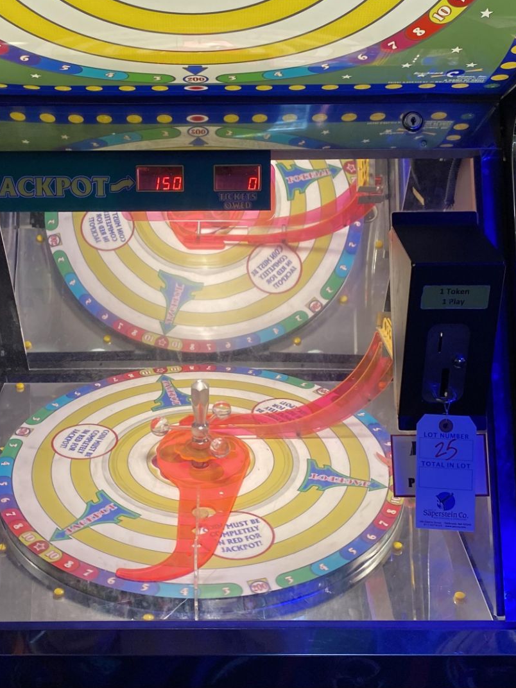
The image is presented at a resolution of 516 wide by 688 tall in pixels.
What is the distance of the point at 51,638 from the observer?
42.9 inches

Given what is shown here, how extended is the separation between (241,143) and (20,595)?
64 centimetres

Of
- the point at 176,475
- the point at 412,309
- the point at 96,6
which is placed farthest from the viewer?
the point at 176,475

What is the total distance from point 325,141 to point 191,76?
0.62 feet

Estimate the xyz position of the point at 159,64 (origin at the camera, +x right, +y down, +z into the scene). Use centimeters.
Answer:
(-11, -31, 101)

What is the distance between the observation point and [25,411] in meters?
1.50

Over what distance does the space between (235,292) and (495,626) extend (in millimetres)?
684

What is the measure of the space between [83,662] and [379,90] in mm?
767

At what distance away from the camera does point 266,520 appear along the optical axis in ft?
4.18

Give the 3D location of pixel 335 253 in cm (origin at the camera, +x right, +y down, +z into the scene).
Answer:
(13, -15, 156)

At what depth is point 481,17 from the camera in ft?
3.27

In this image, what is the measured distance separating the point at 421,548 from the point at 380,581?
9 centimetres

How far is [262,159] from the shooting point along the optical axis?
1148 mm

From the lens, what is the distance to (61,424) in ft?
4.71

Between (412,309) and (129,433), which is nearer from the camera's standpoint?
(412,309)

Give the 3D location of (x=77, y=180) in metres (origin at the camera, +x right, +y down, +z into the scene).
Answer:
(-0.22, -0.20, 1.13)

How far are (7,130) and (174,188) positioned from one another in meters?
0.22

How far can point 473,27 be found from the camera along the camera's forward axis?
3.30ft

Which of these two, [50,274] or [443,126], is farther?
[50,274]

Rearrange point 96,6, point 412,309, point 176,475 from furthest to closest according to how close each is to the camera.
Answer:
point 176,475
point 412,309
point 96,6

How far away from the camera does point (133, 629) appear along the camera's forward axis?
1103 mm

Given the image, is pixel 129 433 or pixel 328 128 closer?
pixel 328 128

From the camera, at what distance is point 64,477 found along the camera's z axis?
1332 millimetres
